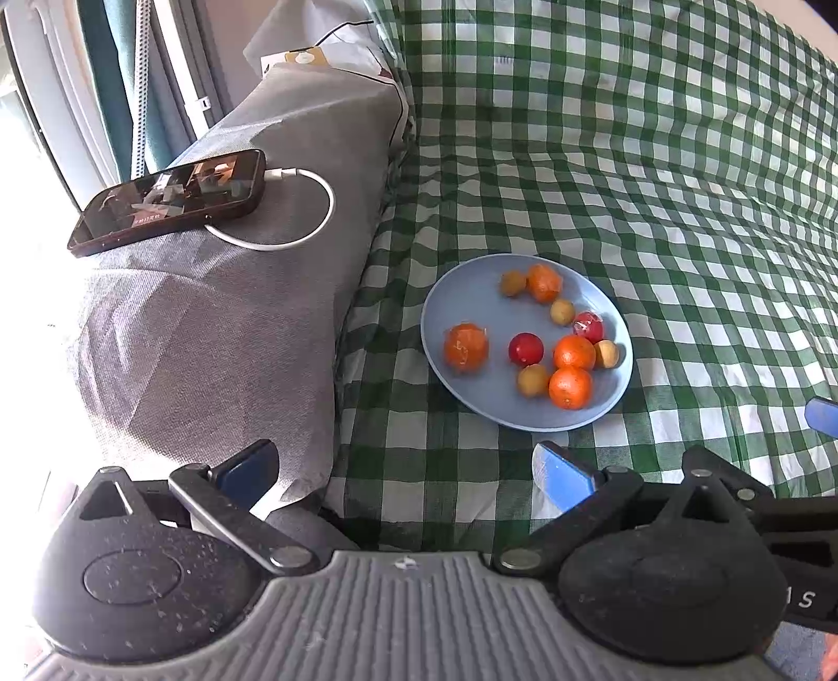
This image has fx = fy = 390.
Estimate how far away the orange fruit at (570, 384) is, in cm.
30.8
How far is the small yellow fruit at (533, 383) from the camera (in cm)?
31.9
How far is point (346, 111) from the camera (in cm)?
35.6
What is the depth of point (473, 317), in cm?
36.6
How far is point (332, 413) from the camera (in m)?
0.28
